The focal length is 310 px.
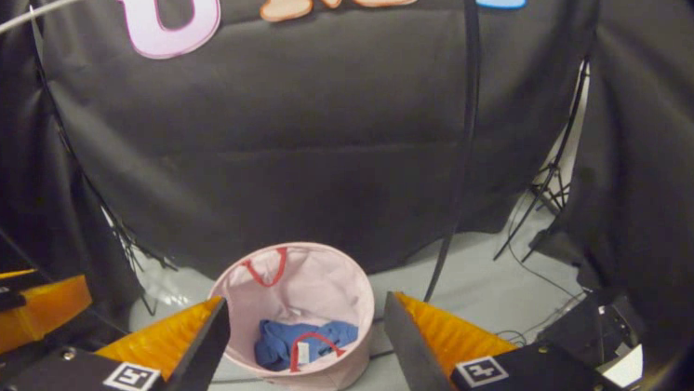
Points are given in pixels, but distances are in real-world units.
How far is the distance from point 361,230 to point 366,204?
0.13 metres

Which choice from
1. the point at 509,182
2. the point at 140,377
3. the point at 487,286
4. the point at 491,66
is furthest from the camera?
the point at 487,286

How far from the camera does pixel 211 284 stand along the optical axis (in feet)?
3.80

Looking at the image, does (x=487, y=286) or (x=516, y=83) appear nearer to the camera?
(x=516, y=83)

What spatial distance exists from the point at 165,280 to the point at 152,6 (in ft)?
4.13

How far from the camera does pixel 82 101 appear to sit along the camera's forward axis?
21.75 inches

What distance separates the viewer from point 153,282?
1.12m

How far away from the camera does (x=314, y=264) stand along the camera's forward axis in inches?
30.46

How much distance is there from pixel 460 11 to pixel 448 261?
1056 mm

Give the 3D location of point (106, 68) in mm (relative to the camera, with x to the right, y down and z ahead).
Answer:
(-620, -381, 521)

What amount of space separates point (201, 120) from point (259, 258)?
1.379 feet

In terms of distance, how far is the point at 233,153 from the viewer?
71.5 centimetres

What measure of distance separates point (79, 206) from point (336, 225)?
2.799 ft

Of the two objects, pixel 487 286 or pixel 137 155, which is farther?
pixel 487 286

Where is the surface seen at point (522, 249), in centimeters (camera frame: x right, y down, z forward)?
(82.1, 28.9, 118.7)

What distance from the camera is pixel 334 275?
768 millimetres

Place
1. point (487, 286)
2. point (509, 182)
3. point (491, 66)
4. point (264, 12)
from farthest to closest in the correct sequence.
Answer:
1. point (487, 286)
2. point (509, 182)
3. point (491, 66)
4. point (264, 12)

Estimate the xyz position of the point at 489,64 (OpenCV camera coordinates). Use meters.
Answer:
(0.343, -0.331, 0.569)

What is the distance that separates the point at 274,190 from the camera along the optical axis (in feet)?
2.63

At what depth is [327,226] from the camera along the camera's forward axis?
36.12 inches

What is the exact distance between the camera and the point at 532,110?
0.67 metres

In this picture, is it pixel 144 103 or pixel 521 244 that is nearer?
pixel 144 103

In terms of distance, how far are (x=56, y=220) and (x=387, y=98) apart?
3.497 feet
